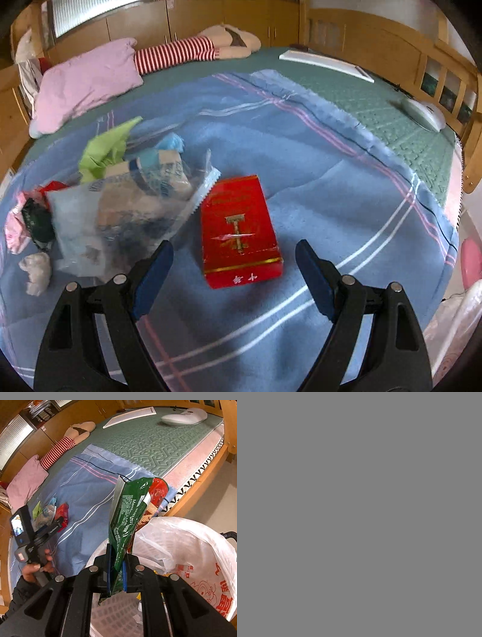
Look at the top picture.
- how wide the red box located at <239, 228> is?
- 55mm
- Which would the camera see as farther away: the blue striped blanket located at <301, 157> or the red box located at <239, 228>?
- the blue striped blanket
